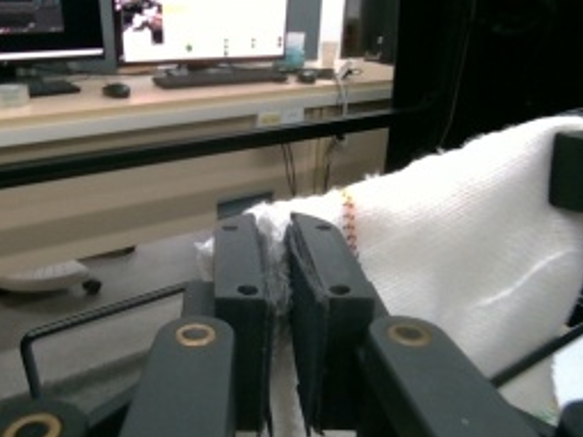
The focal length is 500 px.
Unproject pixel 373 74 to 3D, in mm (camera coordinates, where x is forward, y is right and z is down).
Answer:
(1847, 287, -516)

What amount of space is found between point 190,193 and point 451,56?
0.807 metres

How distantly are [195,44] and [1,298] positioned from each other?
1.110 m

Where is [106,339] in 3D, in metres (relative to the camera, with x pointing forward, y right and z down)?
(1.484, -0.580, 0.380)

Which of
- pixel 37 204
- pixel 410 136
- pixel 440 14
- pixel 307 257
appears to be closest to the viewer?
pixel 307 257

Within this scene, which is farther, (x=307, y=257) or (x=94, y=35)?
(x=94, y=35)

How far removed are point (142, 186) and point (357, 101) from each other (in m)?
0.764

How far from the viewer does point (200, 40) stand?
63.39 inches

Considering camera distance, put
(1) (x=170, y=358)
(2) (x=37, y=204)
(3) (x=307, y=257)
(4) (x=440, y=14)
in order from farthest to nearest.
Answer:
(4) (x=440, y=14) > (2) (x=37, y=204) > (3) (x=307, y=257) > (1) (x=170, y=358)

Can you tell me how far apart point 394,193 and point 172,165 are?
132.4cm

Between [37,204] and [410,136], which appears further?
[410,136]

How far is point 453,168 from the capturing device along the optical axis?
0.457 ft

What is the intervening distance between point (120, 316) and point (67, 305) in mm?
207

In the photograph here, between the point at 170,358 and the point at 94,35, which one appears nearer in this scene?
the point at 170,358

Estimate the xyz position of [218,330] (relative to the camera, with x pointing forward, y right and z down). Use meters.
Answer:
(0.070, -0.011, 0.016)

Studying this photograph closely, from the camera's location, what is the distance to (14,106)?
115.1 cm

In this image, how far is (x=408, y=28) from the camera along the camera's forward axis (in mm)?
1394

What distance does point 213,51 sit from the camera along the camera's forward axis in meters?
1.645

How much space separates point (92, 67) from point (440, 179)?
161.1cm

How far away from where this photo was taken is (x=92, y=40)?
1.470 metres

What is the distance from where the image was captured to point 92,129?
1.171 metres

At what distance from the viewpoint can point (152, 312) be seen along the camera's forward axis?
1.636 m

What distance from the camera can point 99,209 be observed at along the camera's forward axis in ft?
4.275
